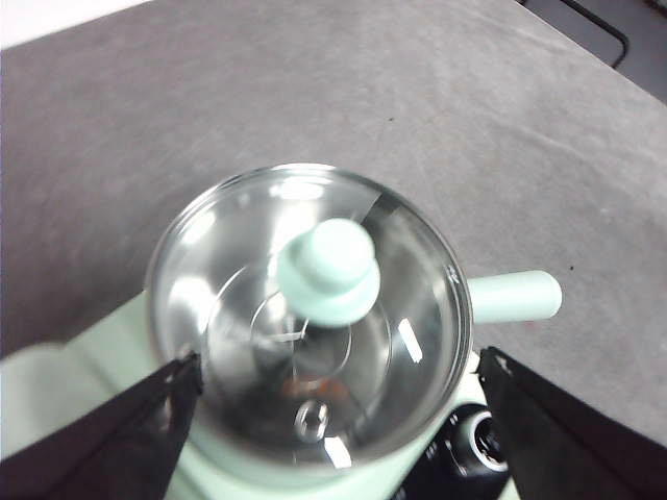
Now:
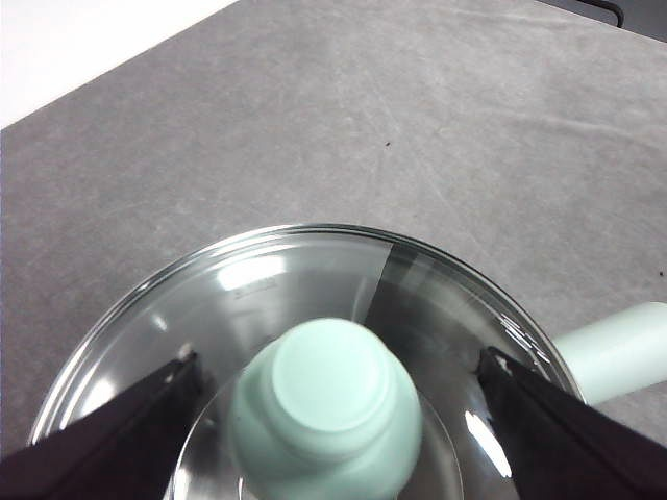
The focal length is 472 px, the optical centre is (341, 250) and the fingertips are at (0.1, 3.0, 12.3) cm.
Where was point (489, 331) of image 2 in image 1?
[428, 263]
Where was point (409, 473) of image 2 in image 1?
[366, 311]
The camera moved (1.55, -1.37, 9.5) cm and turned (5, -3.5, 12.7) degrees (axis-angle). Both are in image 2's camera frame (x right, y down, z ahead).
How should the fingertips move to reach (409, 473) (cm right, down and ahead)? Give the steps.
Same point in image 1: (366, 311)
Lens distortion: small
Corrected for the turn = (366, 311) rotated by (-5, 3.5, -12.7) degrees = (413, 343)
Disparity in y = 343 - 473 = -130 px
Pixels from centre = 343 - 250 = 93 px
Depth = (focal length × move down - pixels from centre × move ahead) / disparity = (472 × (-1.37) - 93 × 9.5) / (-130) = (-646.64 - 883.5) / (-130) = -1530.14 / (-130) = 11.8 cm
Right of the camera = (x - centre x) × depth / focal length = (409 - 341) × 11.8 / 472 = 1.7 cm
Down from the camera = (y - centre y) × depth / focal length = (473 - 250) × 11.8 / 472 = 5.6 cm
Offset = (right, down, depth) - fingertips = (1.7, 5.6, 11.8) - (0.1, 3.0, 12.3) = (1.6, 2.6, -0.5) cm
Would the fingertips close on that exact spot? no
